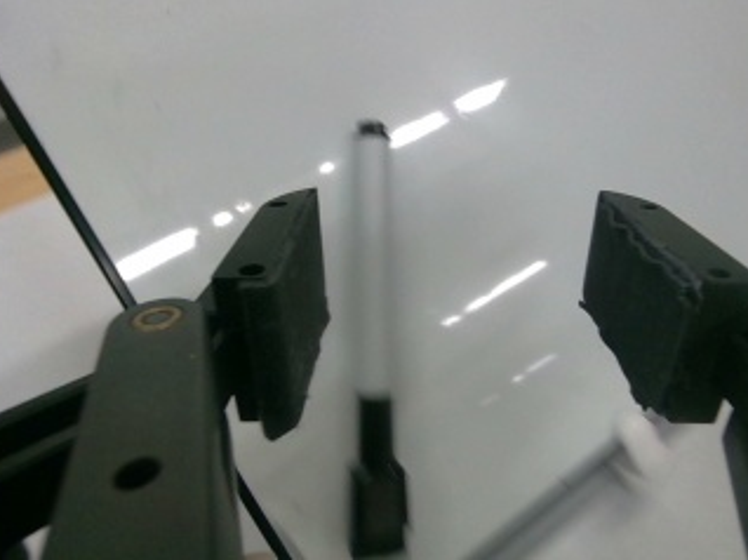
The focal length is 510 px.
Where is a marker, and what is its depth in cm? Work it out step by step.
Position in the image: (379, 497)
Edge pixels: (352, 339), (396, 337)
Size in the image = sqrt((396 - 352)^2 + (339 - 337)^2) = 44 px
Real size: about 1.3 cm
Depth = focal length * real size / size in the image = 510 * 1.3 / 44 = 15.1 cm
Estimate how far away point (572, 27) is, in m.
0.174
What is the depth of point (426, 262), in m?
0.154
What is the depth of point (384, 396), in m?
0.148
